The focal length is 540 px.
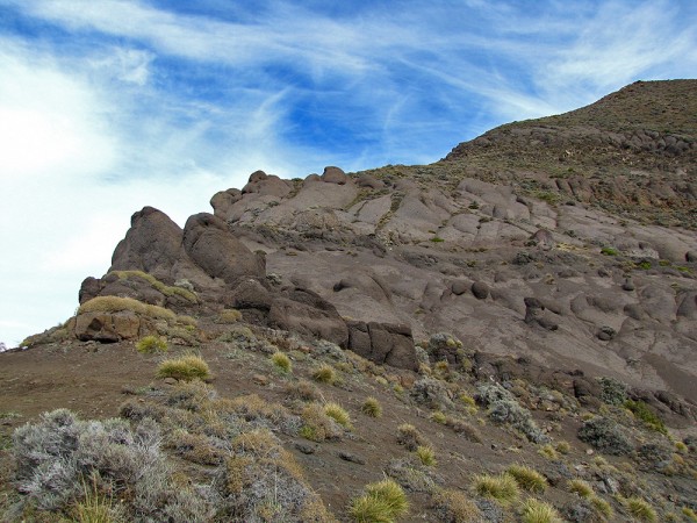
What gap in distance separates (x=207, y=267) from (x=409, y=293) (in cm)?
1629

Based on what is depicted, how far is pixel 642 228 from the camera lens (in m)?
68.2

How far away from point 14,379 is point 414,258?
39271 mm

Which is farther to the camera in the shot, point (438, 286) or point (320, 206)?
point (320, 206)

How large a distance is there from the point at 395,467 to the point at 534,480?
16.2ft

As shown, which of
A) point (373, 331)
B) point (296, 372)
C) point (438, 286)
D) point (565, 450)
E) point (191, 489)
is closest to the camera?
point (191, 489)

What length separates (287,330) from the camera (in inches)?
877

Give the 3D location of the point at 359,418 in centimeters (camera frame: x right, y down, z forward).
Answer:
(30, 425, 1461)

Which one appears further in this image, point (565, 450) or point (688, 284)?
point (688, 284)

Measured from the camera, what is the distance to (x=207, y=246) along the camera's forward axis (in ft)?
108

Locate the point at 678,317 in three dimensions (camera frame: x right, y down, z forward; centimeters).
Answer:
(2661, 454, 4353)

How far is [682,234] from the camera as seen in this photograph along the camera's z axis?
67.6m

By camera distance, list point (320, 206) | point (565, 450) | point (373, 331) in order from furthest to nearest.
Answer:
point (320, 206)
point (373, 331)
point (565, 450)

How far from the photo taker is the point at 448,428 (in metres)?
18.1

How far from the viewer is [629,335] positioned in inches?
1591

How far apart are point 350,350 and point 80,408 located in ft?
49.2

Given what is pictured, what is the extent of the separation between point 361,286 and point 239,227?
677 inches

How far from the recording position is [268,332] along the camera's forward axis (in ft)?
66.1

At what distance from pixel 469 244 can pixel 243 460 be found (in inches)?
2063

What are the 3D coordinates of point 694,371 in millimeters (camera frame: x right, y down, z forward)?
(23488, 7461, 36750)

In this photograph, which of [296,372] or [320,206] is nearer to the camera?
[296,372]

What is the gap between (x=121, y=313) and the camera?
1664 centimetres

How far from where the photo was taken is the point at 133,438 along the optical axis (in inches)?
288
